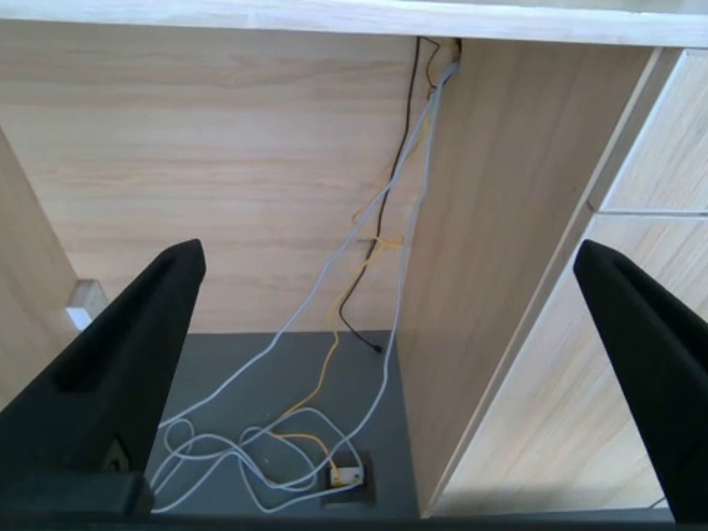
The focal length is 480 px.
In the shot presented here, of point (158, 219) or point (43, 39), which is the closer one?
point (43, 39)

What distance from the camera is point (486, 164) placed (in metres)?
0.620

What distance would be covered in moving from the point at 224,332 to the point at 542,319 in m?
0.934

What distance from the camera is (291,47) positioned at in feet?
2.554

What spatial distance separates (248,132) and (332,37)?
0.214 meters

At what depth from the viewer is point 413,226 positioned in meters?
1.019

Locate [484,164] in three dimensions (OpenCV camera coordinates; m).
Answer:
(0.164, -0.125, 0.626)

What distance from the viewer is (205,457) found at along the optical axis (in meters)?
1.048

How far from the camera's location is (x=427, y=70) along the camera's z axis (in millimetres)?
783

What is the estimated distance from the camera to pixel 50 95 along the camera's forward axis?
31.94 inches

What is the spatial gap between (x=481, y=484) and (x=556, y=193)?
0.542m

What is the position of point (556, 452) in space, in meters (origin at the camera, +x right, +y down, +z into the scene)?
(0.289, 0.267, 0.701)

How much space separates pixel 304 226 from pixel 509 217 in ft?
1.812

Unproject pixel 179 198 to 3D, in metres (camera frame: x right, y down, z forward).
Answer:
(-0.335, -0.127, 0.963)

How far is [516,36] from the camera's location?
28.7cm

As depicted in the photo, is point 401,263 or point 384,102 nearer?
point 384,102

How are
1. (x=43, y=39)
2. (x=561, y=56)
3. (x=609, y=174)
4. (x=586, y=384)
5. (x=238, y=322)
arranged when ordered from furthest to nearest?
(x=238, y=322) > (x=43, y=39) > (x=586, y=384) > (x=561, y=56) > (x=609, y=174)

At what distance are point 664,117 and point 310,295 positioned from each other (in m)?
0.913

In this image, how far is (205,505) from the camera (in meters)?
1.018

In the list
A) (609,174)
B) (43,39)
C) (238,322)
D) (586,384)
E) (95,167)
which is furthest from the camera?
(238,322)

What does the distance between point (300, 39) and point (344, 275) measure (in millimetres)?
518

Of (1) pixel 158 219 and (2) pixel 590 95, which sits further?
(1) pixel 158 219

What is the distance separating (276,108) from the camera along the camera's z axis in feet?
2.761
